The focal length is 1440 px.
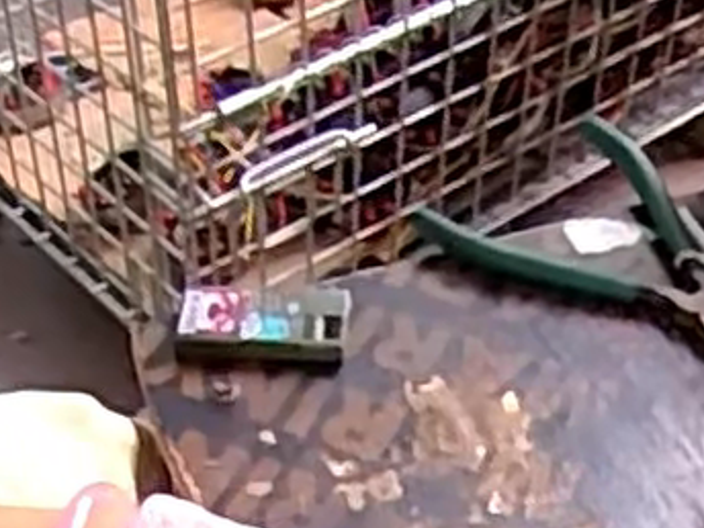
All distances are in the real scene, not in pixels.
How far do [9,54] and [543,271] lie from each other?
934 mm

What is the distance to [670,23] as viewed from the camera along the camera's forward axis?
135.6 centimetres

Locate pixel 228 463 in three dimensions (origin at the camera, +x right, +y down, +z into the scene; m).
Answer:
(-0.045, 0.073, 0.522)

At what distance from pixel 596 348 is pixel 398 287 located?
84mm

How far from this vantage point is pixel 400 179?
4.140 ft

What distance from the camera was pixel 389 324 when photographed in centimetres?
57.9

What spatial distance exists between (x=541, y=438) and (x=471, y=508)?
4.5 centimetres

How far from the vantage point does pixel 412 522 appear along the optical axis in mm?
502

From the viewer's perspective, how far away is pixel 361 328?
57.5 cm

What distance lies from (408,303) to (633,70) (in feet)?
2.831

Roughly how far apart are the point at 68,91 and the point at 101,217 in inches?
6.32

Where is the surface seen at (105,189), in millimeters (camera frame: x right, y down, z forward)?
(-219, -66, 1275)

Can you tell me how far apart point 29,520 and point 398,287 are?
226mm

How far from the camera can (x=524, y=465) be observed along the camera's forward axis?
0.523 metres

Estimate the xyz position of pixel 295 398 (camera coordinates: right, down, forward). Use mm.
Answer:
(-22, 51, 551)

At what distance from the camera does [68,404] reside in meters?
0.510

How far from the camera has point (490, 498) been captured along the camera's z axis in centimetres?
51.0

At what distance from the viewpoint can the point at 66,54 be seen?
55.59 inches
